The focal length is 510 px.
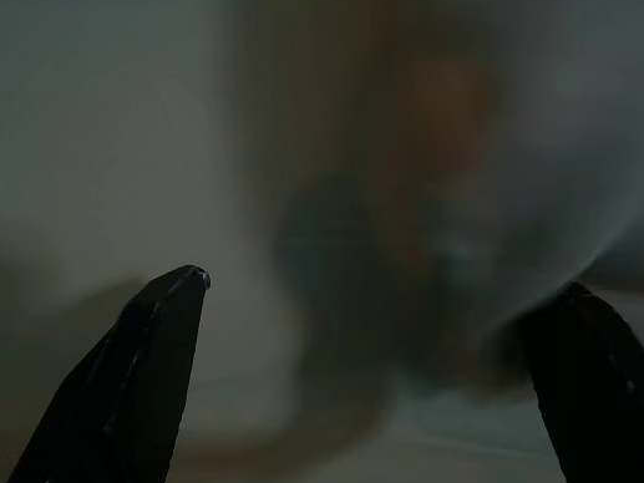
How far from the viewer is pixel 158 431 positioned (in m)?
0.09

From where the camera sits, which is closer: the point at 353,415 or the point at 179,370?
the point at 179,370

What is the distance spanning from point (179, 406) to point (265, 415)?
0.05 m

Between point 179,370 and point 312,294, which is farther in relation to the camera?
point 312,294

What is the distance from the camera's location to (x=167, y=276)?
0.11 meters

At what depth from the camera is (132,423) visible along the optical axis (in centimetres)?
7.6

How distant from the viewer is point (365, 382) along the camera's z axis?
0.430 ft

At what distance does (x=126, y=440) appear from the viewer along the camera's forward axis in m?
0.07

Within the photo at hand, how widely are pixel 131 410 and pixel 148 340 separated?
0.01 metres

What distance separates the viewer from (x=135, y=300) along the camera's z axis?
89mm

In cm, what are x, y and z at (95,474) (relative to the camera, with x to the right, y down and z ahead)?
(-3.1, 3.2, 7.0)

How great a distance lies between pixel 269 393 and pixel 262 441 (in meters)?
0.02

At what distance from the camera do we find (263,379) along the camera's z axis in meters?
0.14

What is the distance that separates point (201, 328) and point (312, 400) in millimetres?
37

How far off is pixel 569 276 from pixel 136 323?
74 mm

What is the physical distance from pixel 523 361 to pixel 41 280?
10.9 centimetres

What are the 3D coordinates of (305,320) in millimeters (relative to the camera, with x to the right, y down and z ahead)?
(-4, 20, 130)

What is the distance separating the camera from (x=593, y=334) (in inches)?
3.25

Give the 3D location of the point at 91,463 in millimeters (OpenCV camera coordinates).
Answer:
(-31, 30, 70)

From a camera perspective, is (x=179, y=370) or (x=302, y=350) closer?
(x=179, y=370)

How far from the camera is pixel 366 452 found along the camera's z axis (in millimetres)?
146
